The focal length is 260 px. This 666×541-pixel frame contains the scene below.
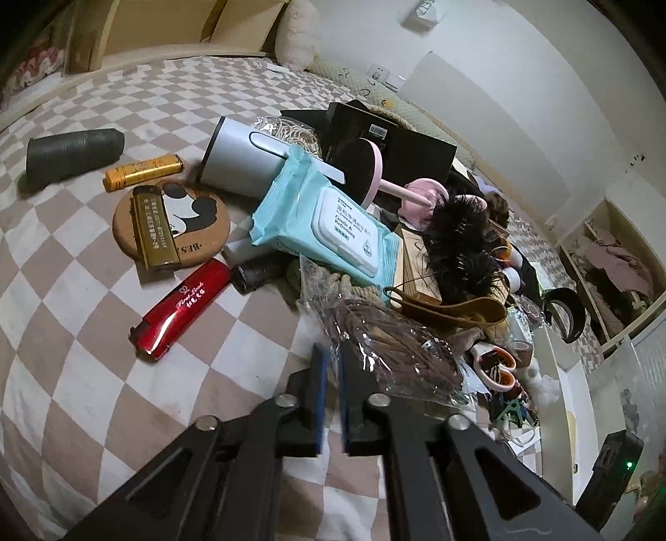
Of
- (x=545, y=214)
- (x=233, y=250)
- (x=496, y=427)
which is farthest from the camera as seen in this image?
(x=545, y=214)

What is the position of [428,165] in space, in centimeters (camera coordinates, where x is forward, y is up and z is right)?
(32.1, 17.4, 14.2)

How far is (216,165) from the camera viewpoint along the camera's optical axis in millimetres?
173

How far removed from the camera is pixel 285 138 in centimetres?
27.8

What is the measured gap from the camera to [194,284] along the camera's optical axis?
0.454 ft

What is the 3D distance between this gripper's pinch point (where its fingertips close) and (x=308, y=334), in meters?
0.05

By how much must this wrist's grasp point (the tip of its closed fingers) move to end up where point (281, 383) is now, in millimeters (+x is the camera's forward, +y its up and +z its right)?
(9, -22, -28)

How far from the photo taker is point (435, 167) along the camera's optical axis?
320 mm

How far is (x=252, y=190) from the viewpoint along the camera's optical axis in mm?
202

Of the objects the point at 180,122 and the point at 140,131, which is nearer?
the point at 140,131

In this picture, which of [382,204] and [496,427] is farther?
[382,204]

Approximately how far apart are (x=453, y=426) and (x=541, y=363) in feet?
1.19

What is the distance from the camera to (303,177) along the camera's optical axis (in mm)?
185

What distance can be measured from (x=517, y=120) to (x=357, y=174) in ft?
4.21

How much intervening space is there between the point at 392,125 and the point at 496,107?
3.498 ft

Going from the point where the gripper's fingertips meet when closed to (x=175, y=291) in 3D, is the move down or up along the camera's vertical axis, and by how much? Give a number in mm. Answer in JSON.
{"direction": "up", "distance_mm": 31}

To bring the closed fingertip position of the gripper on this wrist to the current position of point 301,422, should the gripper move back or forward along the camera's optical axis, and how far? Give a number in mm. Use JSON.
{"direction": "back", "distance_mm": 58}

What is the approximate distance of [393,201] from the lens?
14.22 inches

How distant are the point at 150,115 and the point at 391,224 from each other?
0.36 metres

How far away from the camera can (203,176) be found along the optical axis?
0.585 feet

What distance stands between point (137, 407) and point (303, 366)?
103mm

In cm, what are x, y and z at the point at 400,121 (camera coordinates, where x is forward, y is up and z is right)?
(42.7, 33.1, 14.2)

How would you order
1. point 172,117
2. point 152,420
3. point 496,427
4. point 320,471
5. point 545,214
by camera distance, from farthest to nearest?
point 545,214
point 172,117
point 496,427
point 320,471
point 152,420

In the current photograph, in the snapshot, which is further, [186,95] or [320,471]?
[186,95]

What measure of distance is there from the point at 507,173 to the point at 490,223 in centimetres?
103.9

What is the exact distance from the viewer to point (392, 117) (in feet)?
1.41

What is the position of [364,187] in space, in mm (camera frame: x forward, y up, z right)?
(230, 93, 32)
